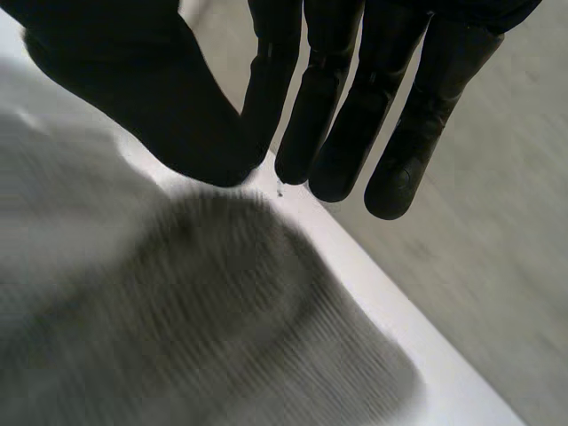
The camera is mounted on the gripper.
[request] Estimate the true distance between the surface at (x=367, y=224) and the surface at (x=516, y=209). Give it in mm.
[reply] 233 millimeters
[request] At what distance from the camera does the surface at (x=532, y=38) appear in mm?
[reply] 523 millimeters
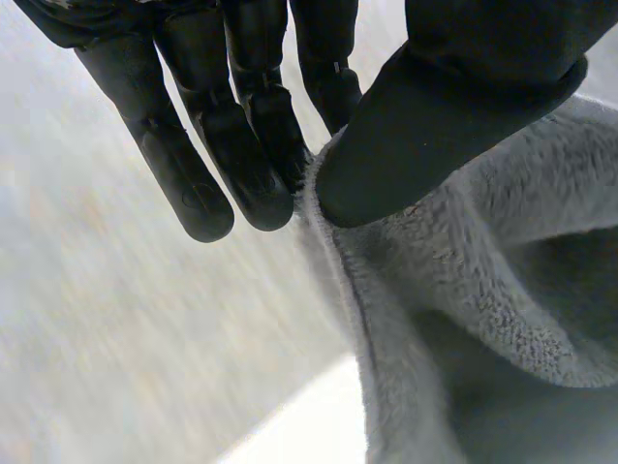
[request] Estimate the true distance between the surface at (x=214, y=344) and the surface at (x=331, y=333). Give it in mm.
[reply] 182 millimeters
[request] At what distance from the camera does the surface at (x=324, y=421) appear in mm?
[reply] 468 millimeters
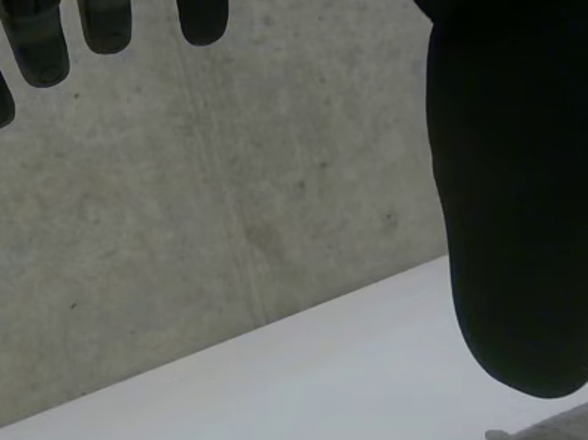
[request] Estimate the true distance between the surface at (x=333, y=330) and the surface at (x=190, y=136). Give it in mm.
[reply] 275 millimeters
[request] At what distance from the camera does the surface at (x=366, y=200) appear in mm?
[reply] 788 millimeters
